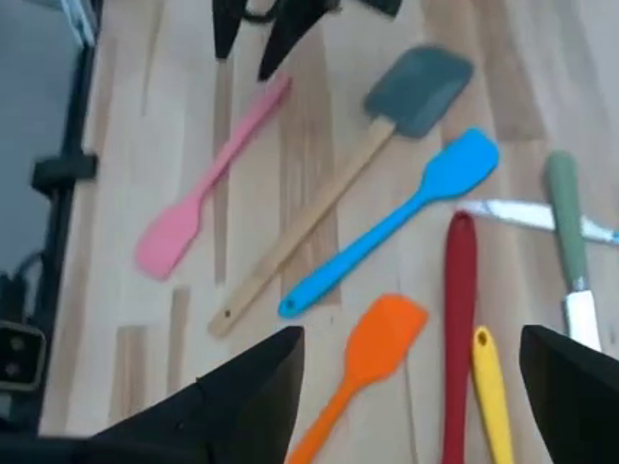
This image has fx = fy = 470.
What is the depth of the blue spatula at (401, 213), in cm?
35.8
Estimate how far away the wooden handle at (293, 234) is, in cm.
37.0
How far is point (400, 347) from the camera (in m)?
0.324
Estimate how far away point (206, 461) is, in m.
0.057
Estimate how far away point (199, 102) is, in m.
0.422
